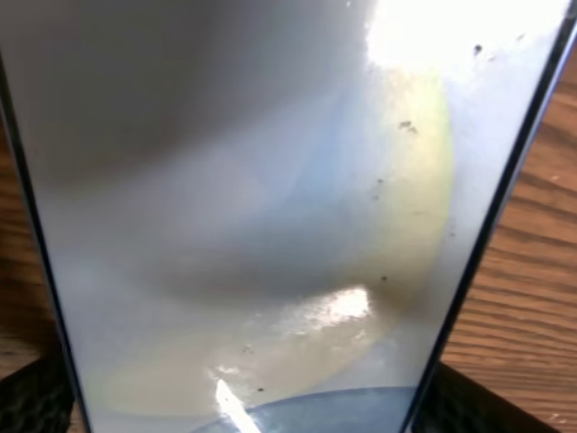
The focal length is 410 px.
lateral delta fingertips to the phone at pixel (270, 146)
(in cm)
right by 0.5

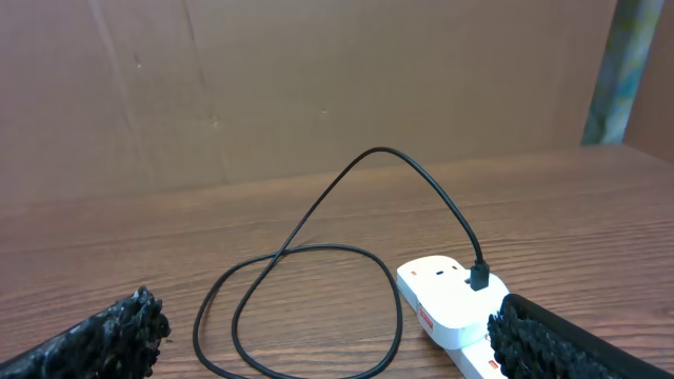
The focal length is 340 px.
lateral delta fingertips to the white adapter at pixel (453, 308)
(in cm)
right by 9.3

